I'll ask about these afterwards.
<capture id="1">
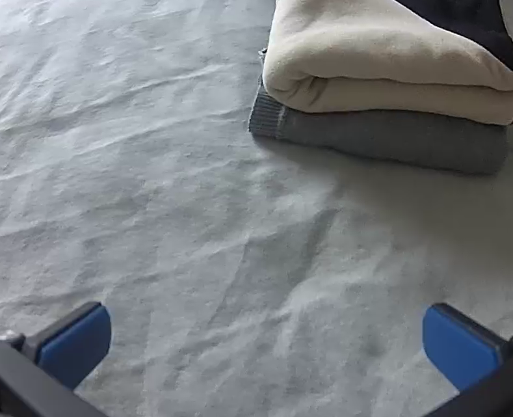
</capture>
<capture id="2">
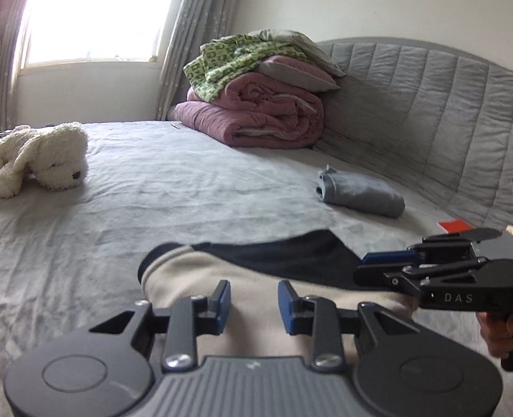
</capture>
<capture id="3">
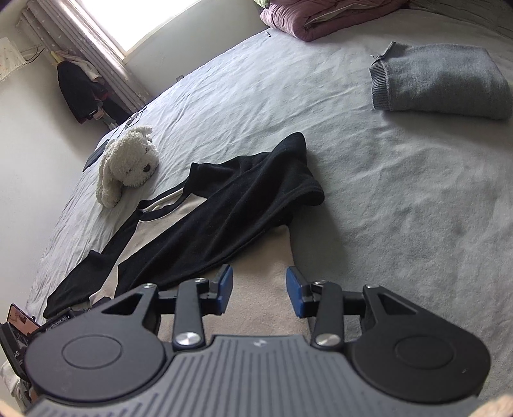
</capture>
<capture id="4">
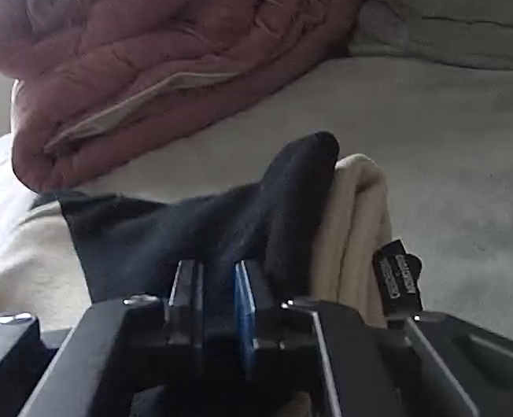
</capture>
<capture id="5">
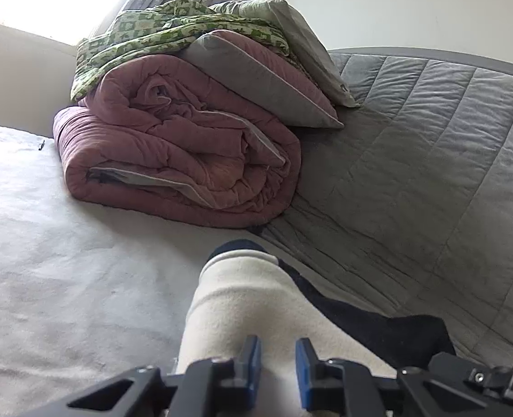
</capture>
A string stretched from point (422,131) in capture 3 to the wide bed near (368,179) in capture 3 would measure 4.0 inches.
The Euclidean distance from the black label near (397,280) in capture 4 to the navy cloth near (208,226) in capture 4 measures 2.3 inches.
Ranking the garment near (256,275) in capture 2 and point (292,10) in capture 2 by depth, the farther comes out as point (292,10) in capture 2.
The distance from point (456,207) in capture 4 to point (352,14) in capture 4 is 20.9 inches.
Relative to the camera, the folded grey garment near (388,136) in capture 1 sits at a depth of 13.8 inches.
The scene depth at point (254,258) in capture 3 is 9.4 inches.
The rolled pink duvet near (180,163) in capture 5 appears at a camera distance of 25.5 inches.
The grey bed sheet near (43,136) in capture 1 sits 15.1 inches from the camera.
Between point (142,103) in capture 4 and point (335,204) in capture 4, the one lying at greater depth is point (142,103) in capture 4.
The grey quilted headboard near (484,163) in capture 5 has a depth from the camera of 22.0 inches.
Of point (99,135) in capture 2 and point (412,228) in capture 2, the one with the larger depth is point (99,135) in capture 2.
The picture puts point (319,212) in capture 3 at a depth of 9.4 inches.
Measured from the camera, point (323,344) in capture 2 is 2.6 inches away.
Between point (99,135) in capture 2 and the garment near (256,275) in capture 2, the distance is 37.9 inches.
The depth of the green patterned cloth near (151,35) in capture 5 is 25.0 inches.
